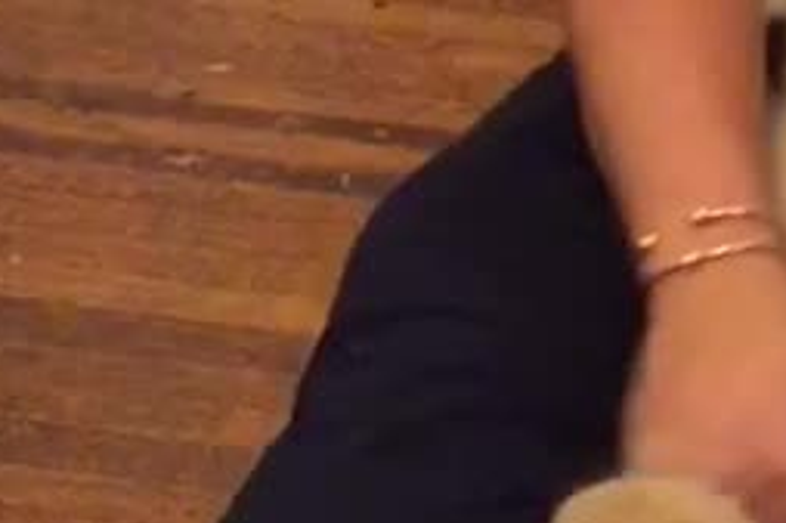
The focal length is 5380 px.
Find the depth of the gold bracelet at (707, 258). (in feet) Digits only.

7.4

